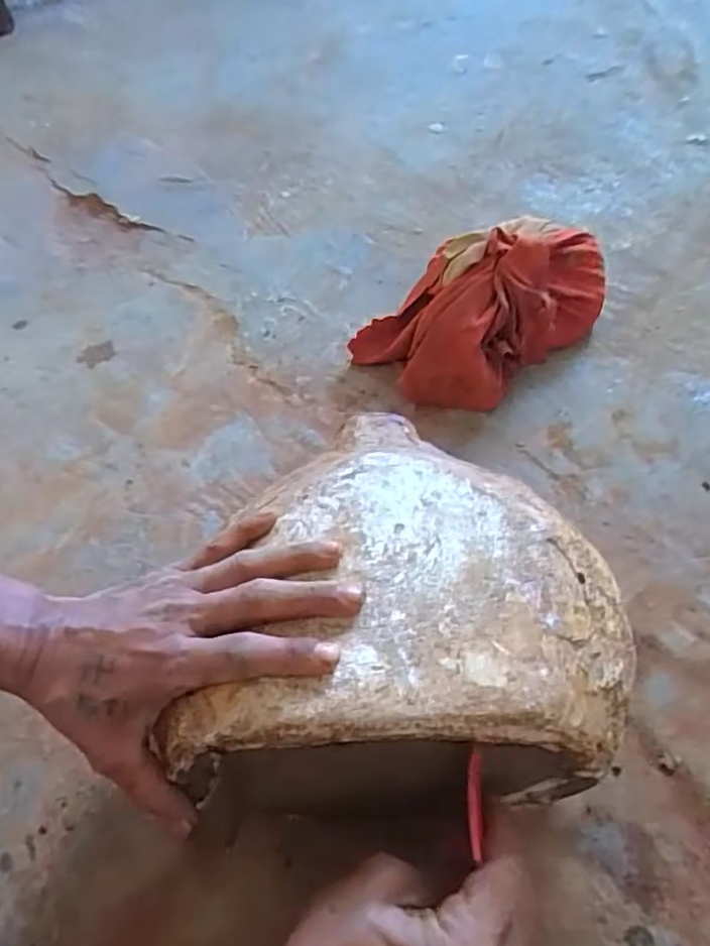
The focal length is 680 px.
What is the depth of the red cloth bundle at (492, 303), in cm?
64.9
